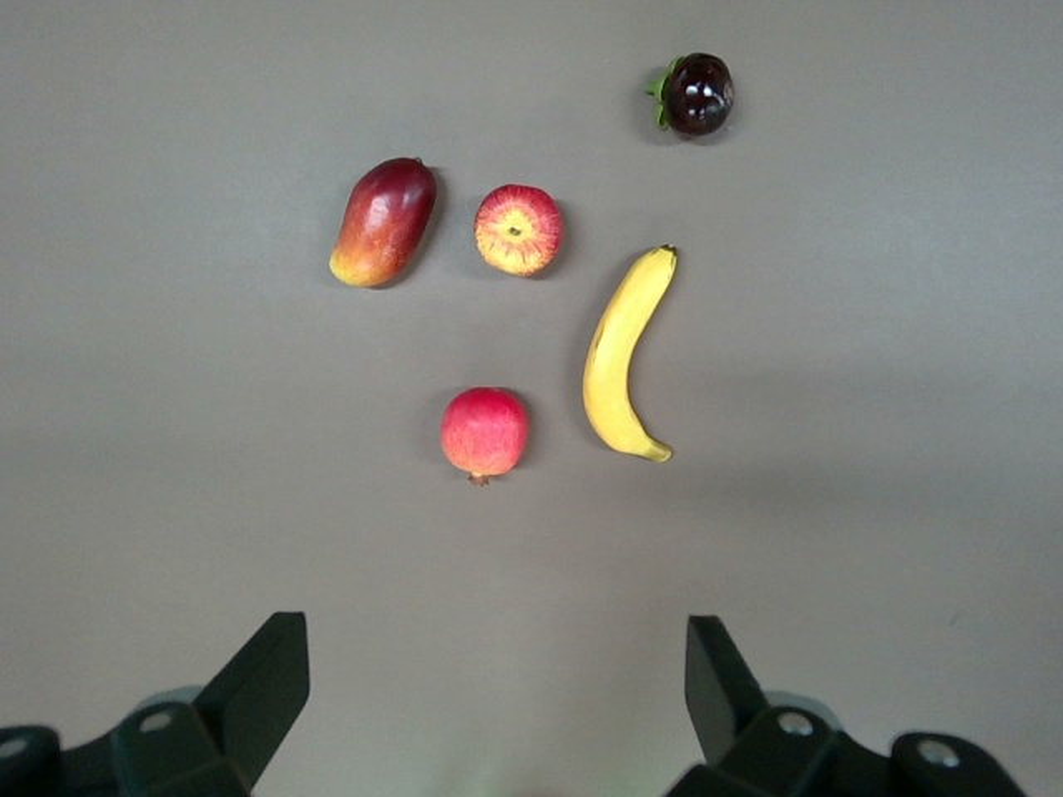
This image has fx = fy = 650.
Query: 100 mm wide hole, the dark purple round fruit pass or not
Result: yep
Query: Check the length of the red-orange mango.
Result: approximately 113 mm
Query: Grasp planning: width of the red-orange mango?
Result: approximately 65 mm
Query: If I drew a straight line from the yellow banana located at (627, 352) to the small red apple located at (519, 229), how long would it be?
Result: approximately 139 mm
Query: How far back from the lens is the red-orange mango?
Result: approximately 534 mm
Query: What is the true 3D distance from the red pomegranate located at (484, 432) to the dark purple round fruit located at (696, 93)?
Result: approximately 319 mm
